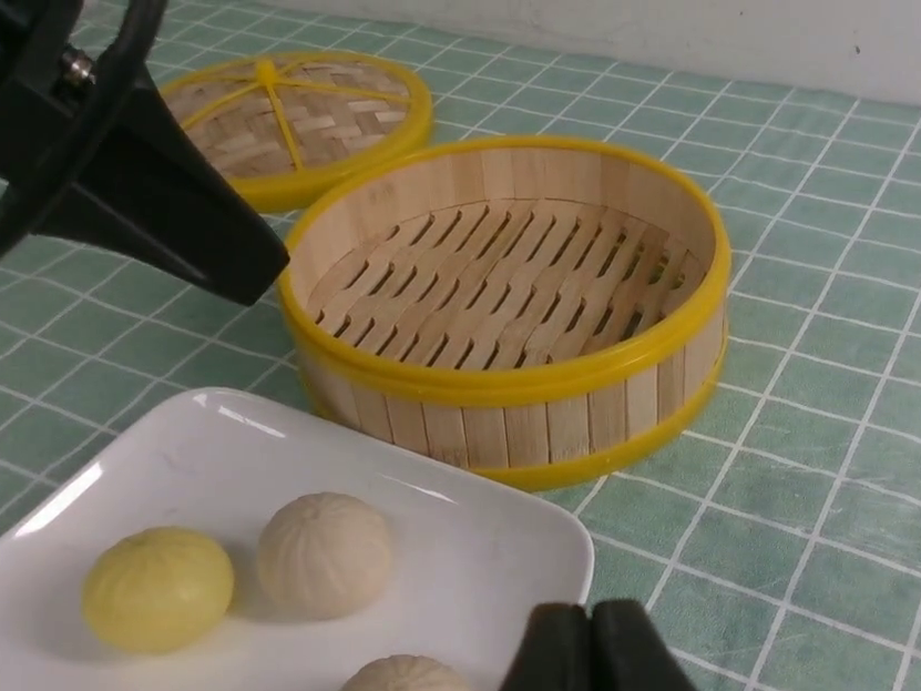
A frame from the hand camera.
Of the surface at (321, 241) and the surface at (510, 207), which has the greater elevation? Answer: It's the surface at (321, 241).
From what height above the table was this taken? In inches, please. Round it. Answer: It's 13 inches up.
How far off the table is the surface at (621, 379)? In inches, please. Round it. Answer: Its height is 2 inches.
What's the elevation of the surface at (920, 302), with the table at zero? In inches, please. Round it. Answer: It's 0 inches up.
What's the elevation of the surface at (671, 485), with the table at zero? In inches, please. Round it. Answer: It's 0 inches up.
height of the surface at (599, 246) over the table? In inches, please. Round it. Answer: Its height is 1 inch.
